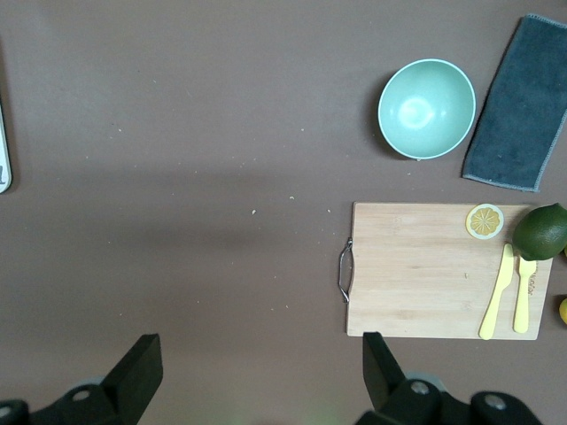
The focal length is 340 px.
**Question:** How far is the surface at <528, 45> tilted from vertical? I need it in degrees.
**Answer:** 88

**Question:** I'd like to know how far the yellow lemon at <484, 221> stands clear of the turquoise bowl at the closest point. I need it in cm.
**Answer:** 11

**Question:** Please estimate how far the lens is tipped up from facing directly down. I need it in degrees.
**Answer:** 13

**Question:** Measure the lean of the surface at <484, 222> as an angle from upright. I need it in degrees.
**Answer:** 89

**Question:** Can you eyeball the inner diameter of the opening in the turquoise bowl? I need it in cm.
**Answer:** 12

